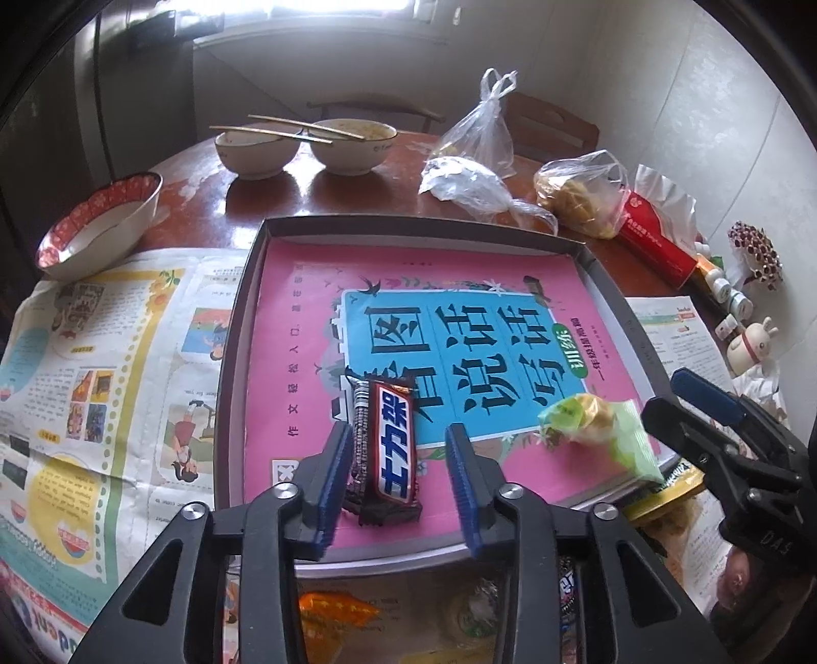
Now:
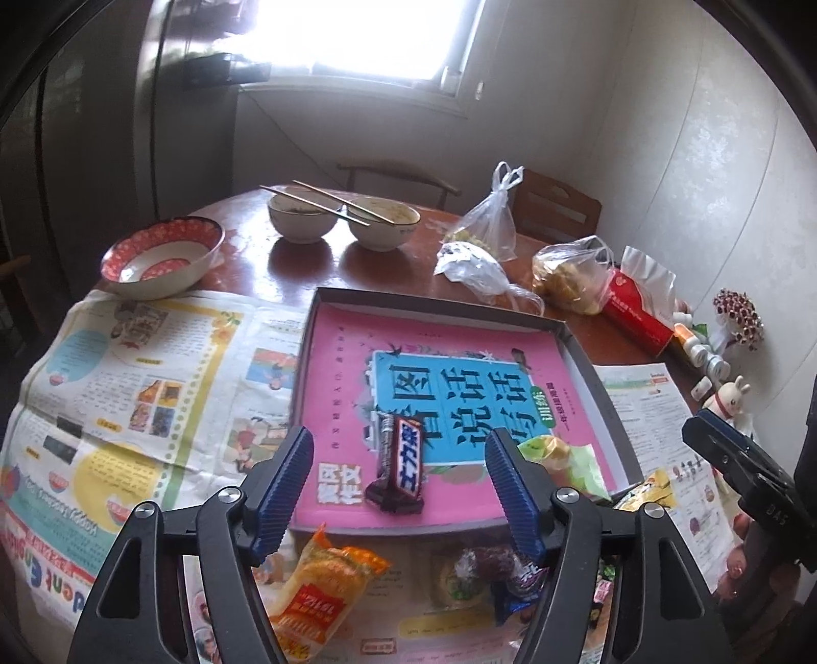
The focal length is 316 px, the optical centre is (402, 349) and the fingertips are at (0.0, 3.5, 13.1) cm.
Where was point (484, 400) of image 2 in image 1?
[496, 345]
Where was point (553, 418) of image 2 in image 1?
[584, 364]
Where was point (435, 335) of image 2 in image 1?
[424, 263]
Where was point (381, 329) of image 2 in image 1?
[352, 262]
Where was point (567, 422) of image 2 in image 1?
[600, 369]
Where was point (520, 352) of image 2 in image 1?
[534, 280]
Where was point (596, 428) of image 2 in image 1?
[633, 376]
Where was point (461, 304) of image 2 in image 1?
[456, 222]
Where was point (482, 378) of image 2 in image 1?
[490, 315]
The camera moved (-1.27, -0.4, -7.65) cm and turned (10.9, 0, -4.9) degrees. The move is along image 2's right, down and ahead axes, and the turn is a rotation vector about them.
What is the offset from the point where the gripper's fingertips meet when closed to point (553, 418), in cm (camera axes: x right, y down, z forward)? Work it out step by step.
Same point in image 1: (584, 364)
Lens distortion: too large to triangulate
Depth by eye ≈ 28.6 cm
Right of the camera ≈ 15.2 cm
Down from the camera ≈ 6.8 cm
Offset = (right, down, depth) - fingertips = (15.2, 6.8, 28.6) - (0.0, 3.5, 13.1) = (15.2, 3.3, 15.5) cm
Is that point where the fingertips would close? no
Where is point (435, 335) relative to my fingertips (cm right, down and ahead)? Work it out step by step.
Same point in image 1: (424, 263)
Lens distortion: small
Corrected for the turn = (424, 263) rotated by (-10.9, 0, 4.9) degrees = (428, 327)
Disparity in y = 327 - 335 = -8 px, too small to triangulate
Depth by eye ≈ 33.1 cm
Right of the camera = (x - centre x) * depth / focal length = (435 - 402) * 33.1 / 316 = 3.5 cm
Down from the camera = (y - centre y) * depth / focal length = (335 - 349) * 33.1 / 316 = -1.5 cm
Offset = (right, down, depth) - fingertips = (3.5, -1.5, 33.1) - (0.0, 3.5, 13.1) = (3.5, -5.0, 20.0) cm
Is that point where the fingertips would close? no
